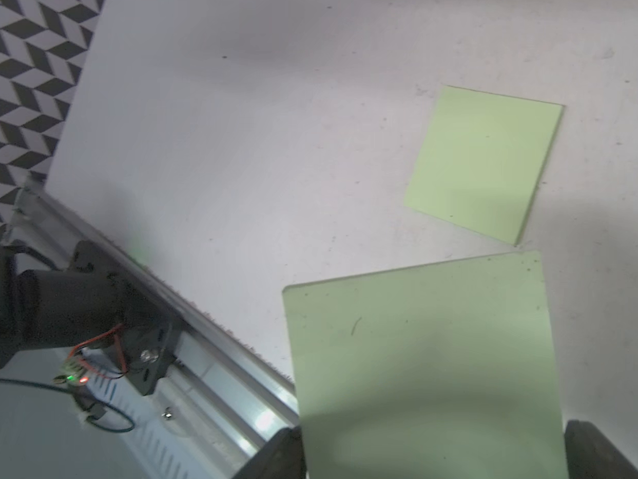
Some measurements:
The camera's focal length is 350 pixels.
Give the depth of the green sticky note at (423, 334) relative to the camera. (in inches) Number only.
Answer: 4
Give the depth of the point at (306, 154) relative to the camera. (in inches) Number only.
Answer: 11
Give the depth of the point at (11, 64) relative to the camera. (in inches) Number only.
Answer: 22
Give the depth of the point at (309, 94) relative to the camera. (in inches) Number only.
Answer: 11
